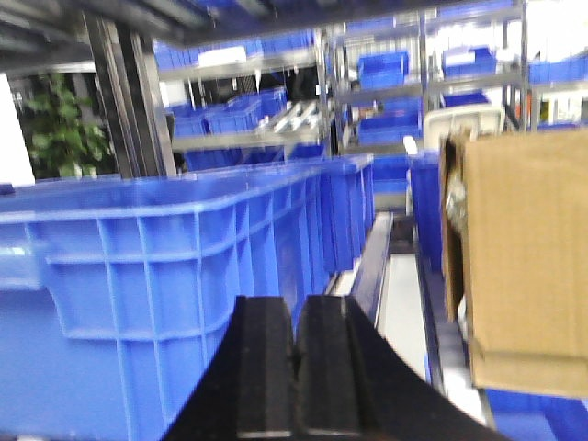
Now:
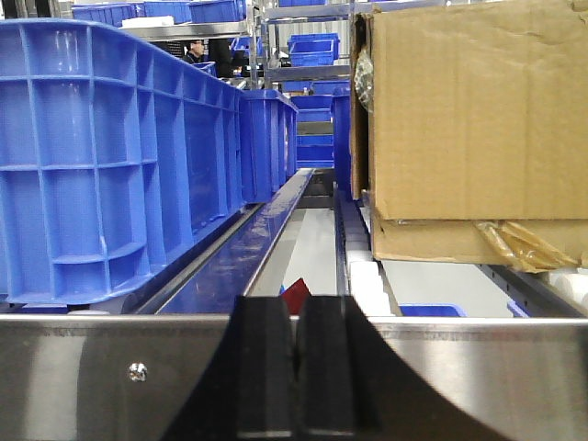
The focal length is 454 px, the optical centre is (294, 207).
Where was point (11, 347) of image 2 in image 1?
out of view
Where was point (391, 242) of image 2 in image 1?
[492, 369]
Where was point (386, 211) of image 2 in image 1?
[486, 343]
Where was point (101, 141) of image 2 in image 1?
[207, 305]
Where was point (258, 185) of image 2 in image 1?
[340, 256]
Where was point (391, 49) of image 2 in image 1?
[485, 178]
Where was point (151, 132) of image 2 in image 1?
[247, 273]
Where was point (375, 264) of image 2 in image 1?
[475, 392]
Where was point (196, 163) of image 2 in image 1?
[284, 269]
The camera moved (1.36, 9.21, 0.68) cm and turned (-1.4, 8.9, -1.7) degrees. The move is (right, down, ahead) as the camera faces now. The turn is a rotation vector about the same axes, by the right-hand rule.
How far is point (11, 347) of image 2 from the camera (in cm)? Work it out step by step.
In image 1: out of view, so can't triangulate
Depth by eye ≈ 18.1 cm
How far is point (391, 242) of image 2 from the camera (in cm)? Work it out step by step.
In image 1: (492, 369)
Lens distortion: small
With the camera's turn undone = (492, 369) rotated by (1.4, -8.9, 1.7) degrees = (407, 353)
Disparity in y = 353 − 242 = 111 px
Pixels from centre = 353 − 207 = 146 px
Depth = (focal length × move down − pixels from centre × move ahead) ÷ disparity = (454 × 9.21 − 146 × 0.68) ÷ 111 = (4181.34 − 99.28) ÷ 111 = 4082.06 ÷ 111 = 36.8 cm
